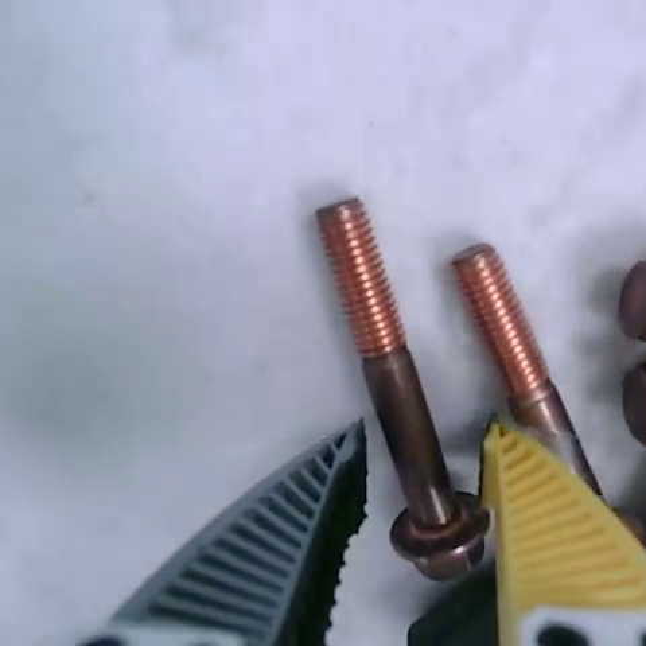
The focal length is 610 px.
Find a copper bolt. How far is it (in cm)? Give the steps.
Location: (386, 365)
Opposite edges: (316, 221), (458, 575)
Size in pixels = √((458 − 316)² + (575 − 221)²) = 381 px
Actual size ≈ 7.9 cm
Depth = focal length × actual size ÷ size in pixels = 610 × 7.9 ÷ 381 = 12.6 cm
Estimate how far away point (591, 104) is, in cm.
11.4
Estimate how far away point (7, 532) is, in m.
0.15
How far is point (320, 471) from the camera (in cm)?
11.2
